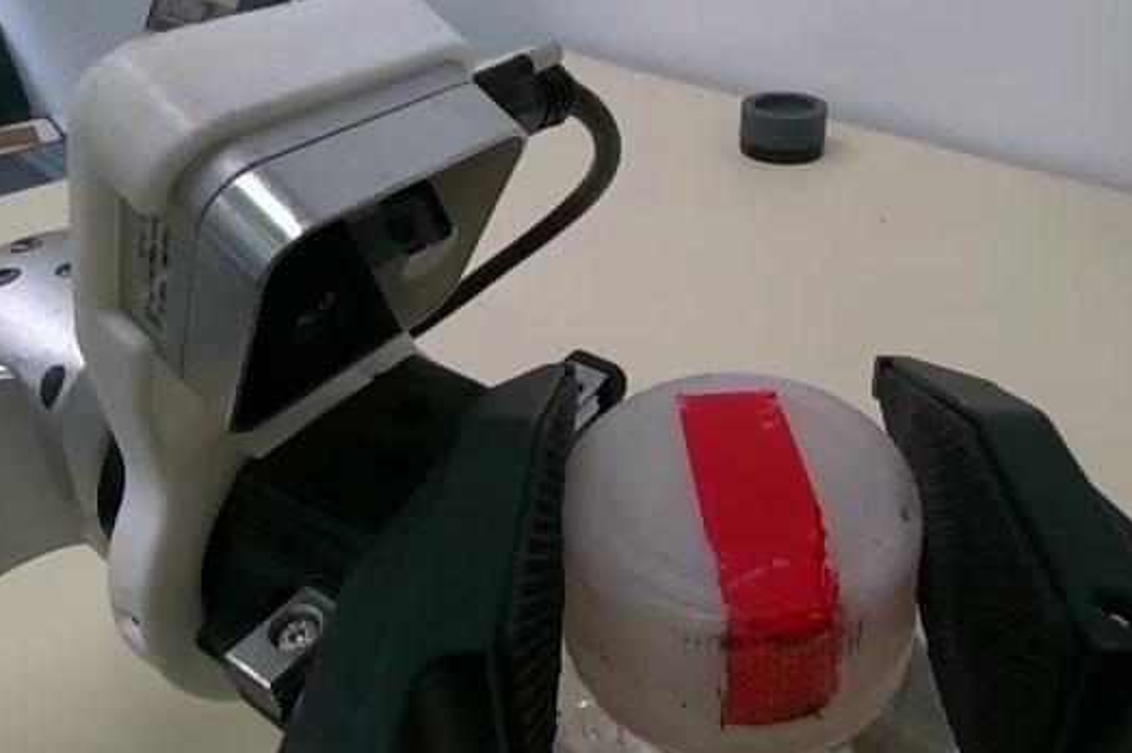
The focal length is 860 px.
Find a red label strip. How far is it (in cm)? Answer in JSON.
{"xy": [765, 526], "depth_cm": 8.0}
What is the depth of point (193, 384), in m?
0.110
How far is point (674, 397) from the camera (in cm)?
9.7
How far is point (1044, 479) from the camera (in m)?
0.072
